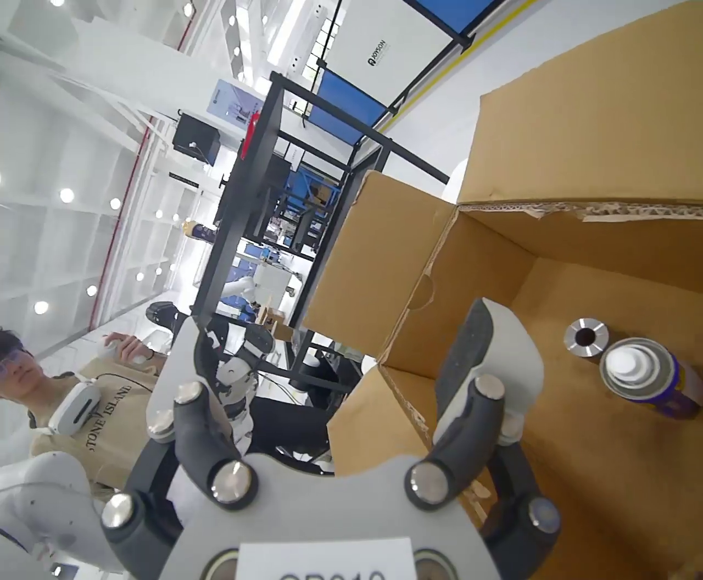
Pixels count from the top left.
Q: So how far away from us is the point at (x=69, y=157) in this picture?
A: The distance between the lens and the point at (x=69, y=157) is 358.5cm.
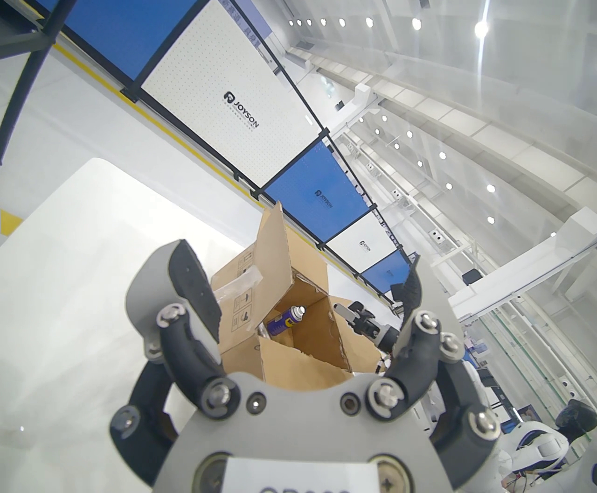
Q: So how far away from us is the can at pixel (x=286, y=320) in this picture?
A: The distance between the lens and the can at pixel (x=286, y=320) is 59.5cm.
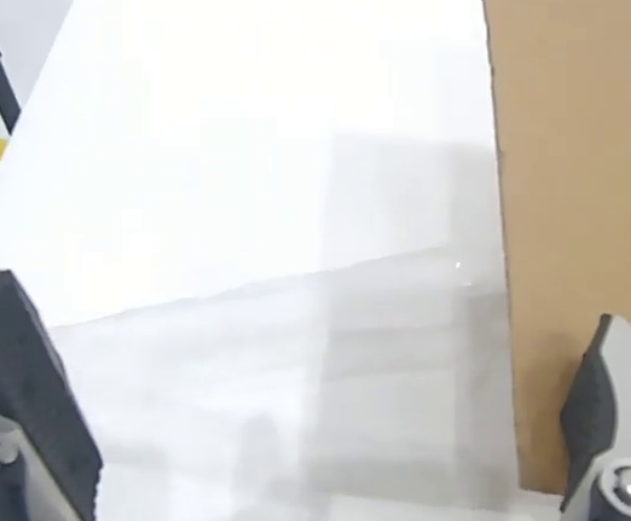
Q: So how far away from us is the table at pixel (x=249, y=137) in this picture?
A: The distance between the lens and the table at pixel (x=249, y=137) is 37.0cm.
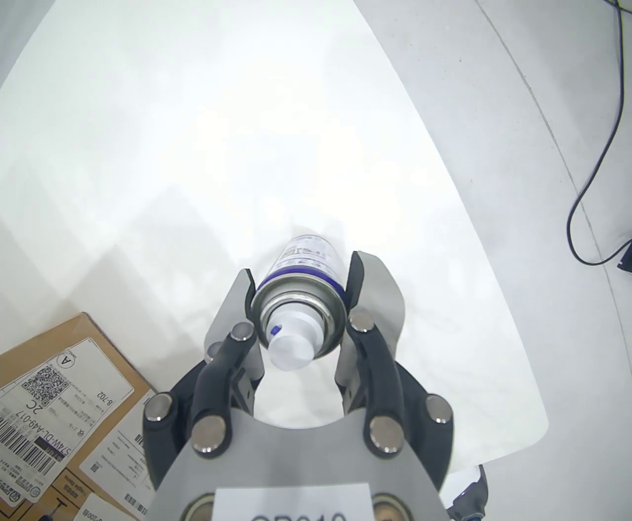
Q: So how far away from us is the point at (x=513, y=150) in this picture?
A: The distance between the lens and the point at (x=513, y=150) is 63.3cm.
